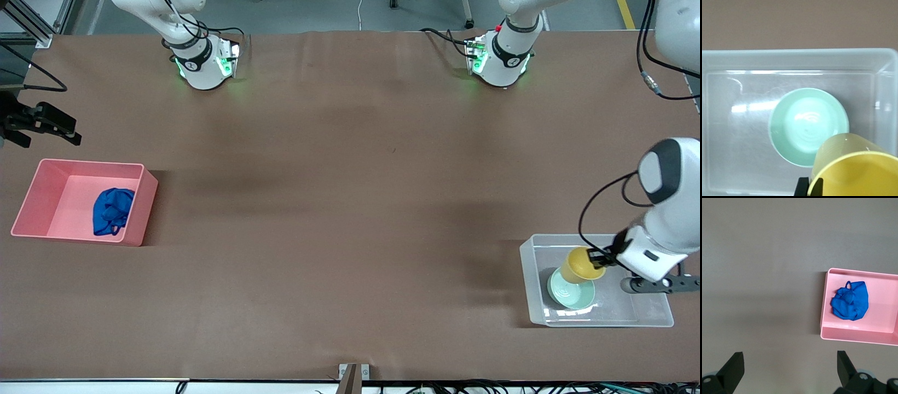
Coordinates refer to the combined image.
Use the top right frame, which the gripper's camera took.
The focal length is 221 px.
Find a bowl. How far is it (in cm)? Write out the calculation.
Pixel: (802, 125)
Edge pixels: (777, 151), (833, 97)
Size in pixels = sqrt((833 - 777)^2 + (151 - 97)^2) = 78 px
Physical size: about 12.2 cm
Depth = focal length * physical size / size in pixels = 221 * 12.2 / 78 = 34.6 cm
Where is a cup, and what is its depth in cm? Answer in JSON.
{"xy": [867, 188], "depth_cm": 20.7}
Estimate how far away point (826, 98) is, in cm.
35.6
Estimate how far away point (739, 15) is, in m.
0.376
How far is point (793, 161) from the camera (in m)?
0.344
